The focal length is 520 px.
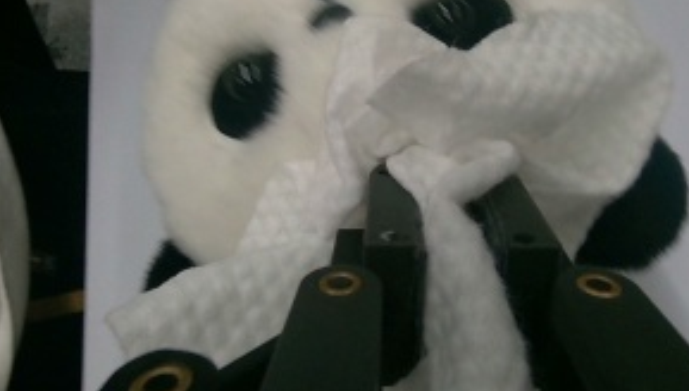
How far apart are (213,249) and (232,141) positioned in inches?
1.03

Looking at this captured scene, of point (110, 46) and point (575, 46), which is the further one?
point (110, 46)

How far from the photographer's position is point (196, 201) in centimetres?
13.0

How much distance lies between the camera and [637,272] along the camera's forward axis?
16.8 cm

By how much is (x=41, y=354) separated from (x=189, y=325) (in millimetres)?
239

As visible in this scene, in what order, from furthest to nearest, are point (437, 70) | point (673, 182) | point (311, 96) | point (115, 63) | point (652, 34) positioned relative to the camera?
point (115, 63), point (652, 34), point (673, 182), point (311, 96), point (437, 70)

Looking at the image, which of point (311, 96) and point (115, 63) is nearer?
point (311, 96)

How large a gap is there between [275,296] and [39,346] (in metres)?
0.25

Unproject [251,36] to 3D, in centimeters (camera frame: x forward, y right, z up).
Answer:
(12.6, -2.2, 3.9)

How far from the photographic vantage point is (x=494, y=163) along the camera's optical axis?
0.09m

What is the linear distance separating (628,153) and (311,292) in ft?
0.21

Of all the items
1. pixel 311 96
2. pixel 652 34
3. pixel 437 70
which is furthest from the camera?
pixel 652 34

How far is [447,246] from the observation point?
82 mm

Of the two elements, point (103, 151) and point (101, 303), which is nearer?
point (101, 303)

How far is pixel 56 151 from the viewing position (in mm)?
338

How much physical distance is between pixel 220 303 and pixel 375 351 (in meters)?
0.04

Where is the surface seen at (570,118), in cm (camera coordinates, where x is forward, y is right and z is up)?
(9.2, 4.2, 1.4)

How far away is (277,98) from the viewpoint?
122 mm

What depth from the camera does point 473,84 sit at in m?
0.09

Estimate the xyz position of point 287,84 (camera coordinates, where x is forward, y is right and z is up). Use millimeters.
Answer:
(120, -13, 26)

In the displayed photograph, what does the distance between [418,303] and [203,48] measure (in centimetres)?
8.8

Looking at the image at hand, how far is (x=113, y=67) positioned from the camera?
0.26 m

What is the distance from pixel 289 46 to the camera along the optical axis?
4.70 inches
